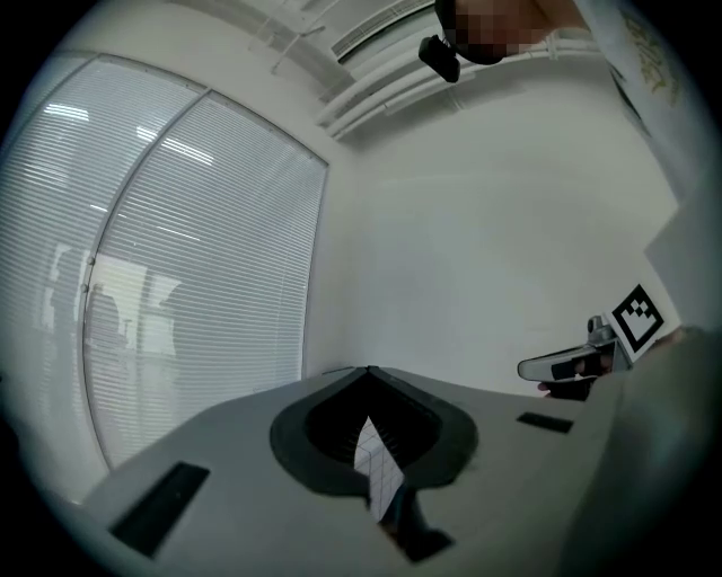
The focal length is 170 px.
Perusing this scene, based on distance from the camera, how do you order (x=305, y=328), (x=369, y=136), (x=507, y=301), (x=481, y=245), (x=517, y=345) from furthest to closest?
(x=369, y=136) → (x=305, y=328) → (x=481, y=245) → (x=507, y=301) → (x=517, y=345)

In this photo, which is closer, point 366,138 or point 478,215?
point 478,215

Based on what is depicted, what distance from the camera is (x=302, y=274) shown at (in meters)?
0.96

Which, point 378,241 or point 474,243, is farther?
point 378,241

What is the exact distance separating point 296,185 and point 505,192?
4.039 ft

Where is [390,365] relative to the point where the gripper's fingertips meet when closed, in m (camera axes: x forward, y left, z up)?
(0.756, -0.144, -0.366)

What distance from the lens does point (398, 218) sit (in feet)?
3.46

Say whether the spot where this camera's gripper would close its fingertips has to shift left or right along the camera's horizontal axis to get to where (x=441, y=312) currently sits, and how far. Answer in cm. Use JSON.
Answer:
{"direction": "right", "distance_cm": 37.6}

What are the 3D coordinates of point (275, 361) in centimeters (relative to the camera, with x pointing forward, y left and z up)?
(77.9, 44.5, -37.5)

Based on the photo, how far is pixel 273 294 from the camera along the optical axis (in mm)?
818

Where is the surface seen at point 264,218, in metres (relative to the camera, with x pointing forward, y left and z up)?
(0.796, 0.522, 0.375)

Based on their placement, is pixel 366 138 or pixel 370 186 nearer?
pixel 370 186

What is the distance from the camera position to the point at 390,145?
49.90 inches

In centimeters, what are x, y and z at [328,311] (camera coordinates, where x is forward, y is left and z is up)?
(106.4, 21.5, -14.9)

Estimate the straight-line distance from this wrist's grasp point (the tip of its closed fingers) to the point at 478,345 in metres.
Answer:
0.77

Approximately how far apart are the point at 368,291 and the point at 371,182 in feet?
3.10

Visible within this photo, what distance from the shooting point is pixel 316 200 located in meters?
1.08

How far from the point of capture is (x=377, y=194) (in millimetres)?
1223

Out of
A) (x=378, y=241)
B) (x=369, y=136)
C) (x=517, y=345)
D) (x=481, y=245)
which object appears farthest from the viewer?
(x=369, y=136)

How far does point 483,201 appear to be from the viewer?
746 millimetres

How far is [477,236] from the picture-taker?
742 mm

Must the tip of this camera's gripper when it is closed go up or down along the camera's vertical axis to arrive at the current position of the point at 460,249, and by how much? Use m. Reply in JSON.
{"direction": "up", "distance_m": 0.250}

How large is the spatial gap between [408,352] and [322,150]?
1.58m

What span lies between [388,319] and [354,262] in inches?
19.40

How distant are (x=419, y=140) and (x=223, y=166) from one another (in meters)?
1.39

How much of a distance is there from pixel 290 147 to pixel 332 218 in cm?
59.6

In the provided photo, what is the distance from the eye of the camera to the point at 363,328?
103.0 cm
